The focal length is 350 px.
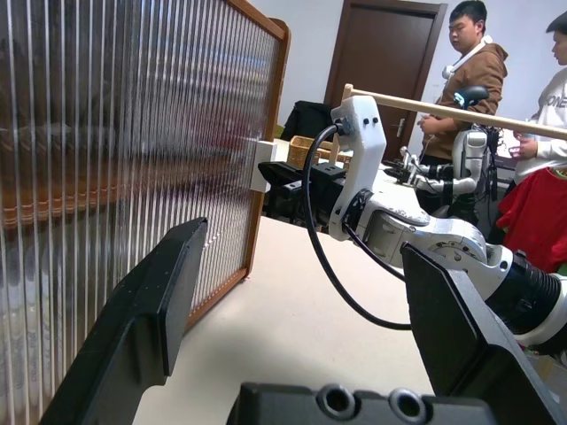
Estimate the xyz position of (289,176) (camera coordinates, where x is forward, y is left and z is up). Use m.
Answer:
(0.370, -0.007, 0.039)

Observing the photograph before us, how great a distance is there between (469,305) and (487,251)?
9.77 inches

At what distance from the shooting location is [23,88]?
14.7 centimetres

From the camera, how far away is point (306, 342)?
1.258 feet

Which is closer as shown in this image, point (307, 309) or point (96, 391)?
point (96, 391)

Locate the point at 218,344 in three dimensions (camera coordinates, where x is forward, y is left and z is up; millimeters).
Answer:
(356, 66, -135)

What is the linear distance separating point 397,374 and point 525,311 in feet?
0.466

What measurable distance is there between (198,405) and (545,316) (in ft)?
0.945

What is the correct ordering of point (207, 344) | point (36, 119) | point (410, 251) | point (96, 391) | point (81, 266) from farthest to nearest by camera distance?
point (207, 344), point (81, 266), point (36, 119), point (410, 251), point (96, 391)

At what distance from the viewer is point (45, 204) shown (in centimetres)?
17.1

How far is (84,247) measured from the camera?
20.1 cm

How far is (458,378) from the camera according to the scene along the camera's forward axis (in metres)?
0.077

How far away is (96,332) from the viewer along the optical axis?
6.6 cm

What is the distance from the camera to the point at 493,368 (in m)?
0.071

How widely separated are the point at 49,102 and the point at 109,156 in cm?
4.6

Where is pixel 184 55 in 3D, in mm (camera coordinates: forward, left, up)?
(239, 68, 109)

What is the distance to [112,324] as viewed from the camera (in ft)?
0.218

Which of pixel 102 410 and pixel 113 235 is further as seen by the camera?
pixel 113 235

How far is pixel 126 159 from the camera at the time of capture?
0.702 feet

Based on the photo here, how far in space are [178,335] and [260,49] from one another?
12.96 inches

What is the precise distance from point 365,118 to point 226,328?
10.22 inches

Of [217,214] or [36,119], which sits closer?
[36,119]

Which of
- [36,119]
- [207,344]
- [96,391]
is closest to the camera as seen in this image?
[96,391]
